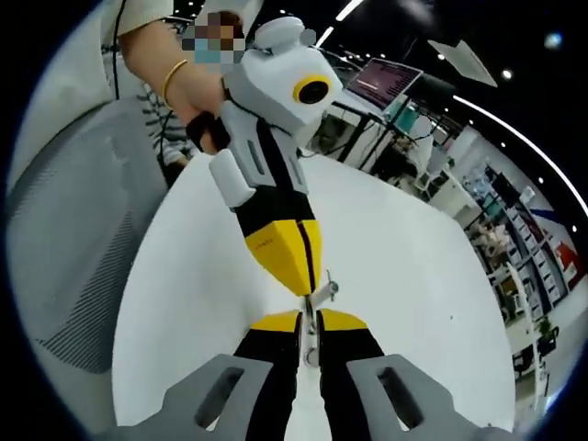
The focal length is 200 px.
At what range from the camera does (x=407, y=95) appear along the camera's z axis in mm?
1354

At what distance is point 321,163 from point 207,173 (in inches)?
12.02

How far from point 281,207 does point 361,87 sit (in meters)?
0.805

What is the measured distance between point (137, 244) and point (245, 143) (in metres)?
0.238

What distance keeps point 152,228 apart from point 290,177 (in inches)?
8.10

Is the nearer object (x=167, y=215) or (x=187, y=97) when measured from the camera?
(x=187, y=97)

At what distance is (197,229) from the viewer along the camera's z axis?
0.237 metres

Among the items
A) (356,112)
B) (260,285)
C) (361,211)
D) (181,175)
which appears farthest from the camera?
(356,112)

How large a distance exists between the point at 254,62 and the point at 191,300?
224 mm

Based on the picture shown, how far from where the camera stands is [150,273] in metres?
0.170

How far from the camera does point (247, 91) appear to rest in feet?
0.321

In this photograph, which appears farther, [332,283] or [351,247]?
[351,247]

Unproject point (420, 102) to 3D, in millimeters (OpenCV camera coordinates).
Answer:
(1124, -1172, 1345)

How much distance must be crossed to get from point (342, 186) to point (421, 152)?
6.595 feet

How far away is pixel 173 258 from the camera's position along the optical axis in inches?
7.71

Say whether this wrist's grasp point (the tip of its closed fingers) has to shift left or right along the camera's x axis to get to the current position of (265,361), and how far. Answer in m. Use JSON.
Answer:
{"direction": "left", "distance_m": 0.017}

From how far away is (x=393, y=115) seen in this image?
1.521 metres

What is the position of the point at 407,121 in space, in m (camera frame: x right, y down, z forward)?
(0.986, -0.972, 1.465)

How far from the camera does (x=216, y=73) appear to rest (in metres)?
0.106

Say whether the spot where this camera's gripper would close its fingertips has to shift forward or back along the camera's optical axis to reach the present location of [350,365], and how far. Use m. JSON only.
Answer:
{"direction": "back", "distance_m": 0.074}

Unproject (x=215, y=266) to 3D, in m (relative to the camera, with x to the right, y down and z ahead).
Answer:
(-0.106, 0.051, 0.216)

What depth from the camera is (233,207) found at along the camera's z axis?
0.102 metres

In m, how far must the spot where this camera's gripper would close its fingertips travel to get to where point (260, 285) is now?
0.116

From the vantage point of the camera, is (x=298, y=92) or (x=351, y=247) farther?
(x=351, y=247)

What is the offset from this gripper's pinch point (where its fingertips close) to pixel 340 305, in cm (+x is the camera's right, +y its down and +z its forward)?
(4.8, 5.0, 12.4)

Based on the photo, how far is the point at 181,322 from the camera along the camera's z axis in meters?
0.156

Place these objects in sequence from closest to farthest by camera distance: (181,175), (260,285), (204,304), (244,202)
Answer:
(244,202) < (204,304) < (260,285) < (181,175)
